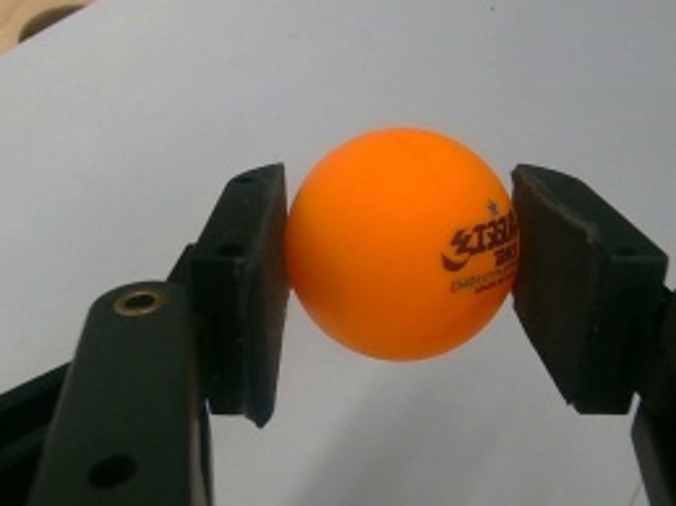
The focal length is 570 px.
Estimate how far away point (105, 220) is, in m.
0.204
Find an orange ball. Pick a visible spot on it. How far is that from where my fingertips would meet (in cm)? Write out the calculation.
Where the fingertips would meet: pixel (387, 236), depth ~ 10.8 cm
Orange ball: pixel (403, 246), depth ~ 8.8 cm
Ahead = object depth - fingertip depth = 8.8 - 10.8 = -2.0 cm
Right of the fingertips ~ 0.2 cm
Down from the fingertips ~ 0.2 cm
Total distance = sqrt(ahead**2 + right**2 + down**2) = sqrt((-2.0)**2 + 0.2**2 + 0.2**2) = 2.0 cm
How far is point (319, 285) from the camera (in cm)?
9.6
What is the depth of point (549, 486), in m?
0.166
